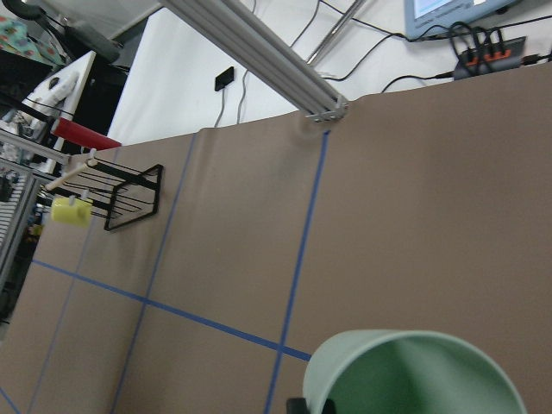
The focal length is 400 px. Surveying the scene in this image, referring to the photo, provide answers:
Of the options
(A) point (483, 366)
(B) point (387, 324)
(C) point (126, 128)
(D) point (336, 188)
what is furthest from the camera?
(C) point (126, 128)

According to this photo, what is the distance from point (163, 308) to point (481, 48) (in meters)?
0.735

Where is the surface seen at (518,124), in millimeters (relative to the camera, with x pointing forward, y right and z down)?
(465, 284, -95)

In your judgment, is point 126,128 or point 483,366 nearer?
point 483,366

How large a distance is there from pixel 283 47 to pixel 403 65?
0.304 meters

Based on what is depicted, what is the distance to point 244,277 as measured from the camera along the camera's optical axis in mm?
689

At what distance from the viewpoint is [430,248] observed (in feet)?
1.608

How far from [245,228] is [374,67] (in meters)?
0.402

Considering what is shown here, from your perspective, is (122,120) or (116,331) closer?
(116,331)

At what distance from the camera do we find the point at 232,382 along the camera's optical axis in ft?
2.084

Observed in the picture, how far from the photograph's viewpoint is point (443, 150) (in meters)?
0.517

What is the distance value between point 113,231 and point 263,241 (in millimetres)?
562

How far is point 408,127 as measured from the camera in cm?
56.2

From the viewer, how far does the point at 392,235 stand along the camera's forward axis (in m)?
0.529

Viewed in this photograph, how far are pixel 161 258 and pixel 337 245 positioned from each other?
45.3 cm

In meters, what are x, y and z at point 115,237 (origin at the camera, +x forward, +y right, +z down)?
(1.047, -0.424, 0.085)

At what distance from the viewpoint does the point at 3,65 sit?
1873 millimetres

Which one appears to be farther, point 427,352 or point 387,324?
point 387,324

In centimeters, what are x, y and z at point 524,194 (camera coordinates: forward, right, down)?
(43.9, 27.5, -1.2)

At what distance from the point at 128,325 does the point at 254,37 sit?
68.1 centimetres

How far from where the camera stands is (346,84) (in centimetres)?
81.5

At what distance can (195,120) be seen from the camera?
1.170 m

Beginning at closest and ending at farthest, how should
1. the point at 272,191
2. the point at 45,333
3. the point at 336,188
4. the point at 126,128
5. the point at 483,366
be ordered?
the point at 483,366, the point at 336,188, the point at 272,191, the point at 45,333, the point at 126,128
